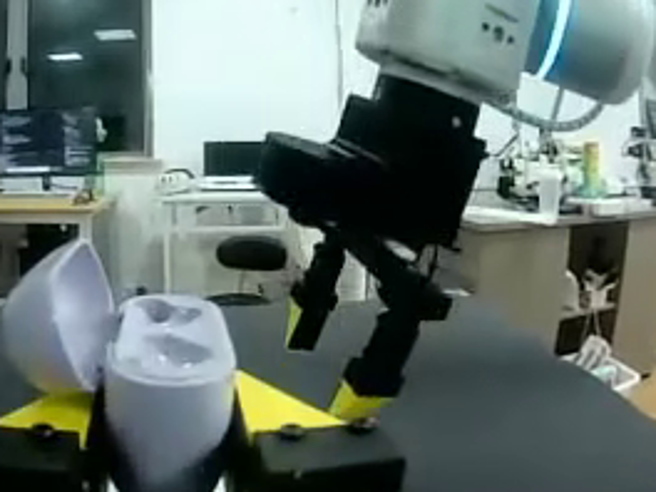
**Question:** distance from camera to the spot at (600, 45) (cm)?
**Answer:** 26.9 centimeters from the camera.

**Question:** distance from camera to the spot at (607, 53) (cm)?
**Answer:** 27.1 centimeters from the camera.

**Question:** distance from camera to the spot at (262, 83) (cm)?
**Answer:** 286.1 centimeters from the camera.

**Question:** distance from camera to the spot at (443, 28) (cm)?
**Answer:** 23.0 centimeters from the camera.

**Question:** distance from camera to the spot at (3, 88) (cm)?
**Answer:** 256.7 centimeters from the camera.

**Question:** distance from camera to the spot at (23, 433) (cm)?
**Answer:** 7.5 centimeters from the camera.

